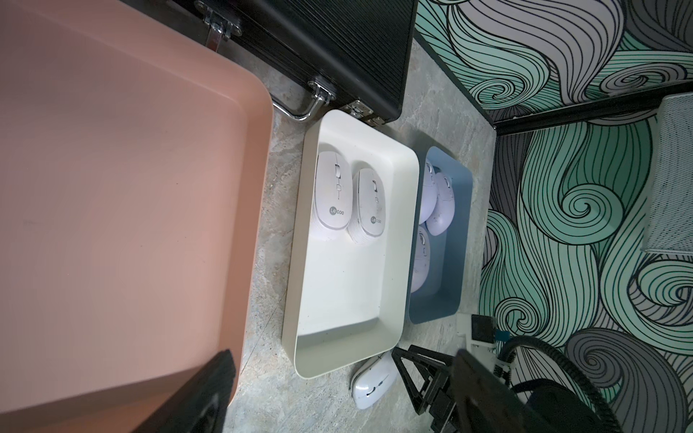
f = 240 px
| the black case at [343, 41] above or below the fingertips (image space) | above |
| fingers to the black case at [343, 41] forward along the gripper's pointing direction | 8.5 inches |
